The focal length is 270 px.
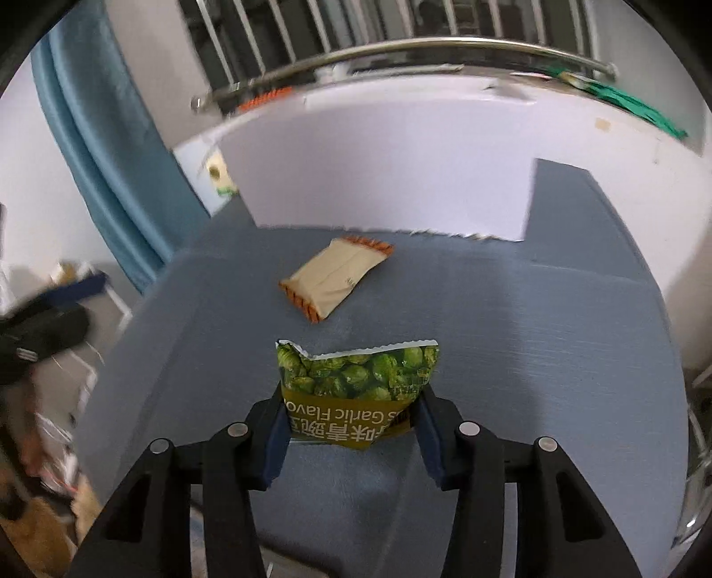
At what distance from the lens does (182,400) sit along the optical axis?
0.171 m

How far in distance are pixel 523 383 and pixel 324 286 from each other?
142 mm

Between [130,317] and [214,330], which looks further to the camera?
[130,317]

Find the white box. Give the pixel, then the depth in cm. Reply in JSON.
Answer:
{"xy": [392, 177], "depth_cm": 19.5}

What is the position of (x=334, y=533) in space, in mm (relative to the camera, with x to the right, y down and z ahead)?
(-8, 112, 101)

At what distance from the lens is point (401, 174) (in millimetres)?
191

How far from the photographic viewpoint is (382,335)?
0.558 feet

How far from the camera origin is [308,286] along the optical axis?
0.189 meters

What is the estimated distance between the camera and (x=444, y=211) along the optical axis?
7.96 inches

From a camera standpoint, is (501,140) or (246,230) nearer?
(501,140)

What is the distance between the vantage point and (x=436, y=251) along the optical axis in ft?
0.678

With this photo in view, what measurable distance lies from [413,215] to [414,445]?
0.174 meters

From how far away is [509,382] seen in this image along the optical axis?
0.427 feet

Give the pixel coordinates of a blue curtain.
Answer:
(106, 147)

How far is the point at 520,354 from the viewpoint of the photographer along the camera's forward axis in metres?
0.138

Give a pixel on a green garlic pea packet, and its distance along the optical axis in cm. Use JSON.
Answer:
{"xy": [356, 382], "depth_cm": 8.9}

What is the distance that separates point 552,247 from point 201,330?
309mm

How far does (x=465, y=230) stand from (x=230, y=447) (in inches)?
8.57

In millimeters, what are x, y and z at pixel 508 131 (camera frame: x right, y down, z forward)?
(105, -117, 132)

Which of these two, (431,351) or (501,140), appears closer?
(431,351)
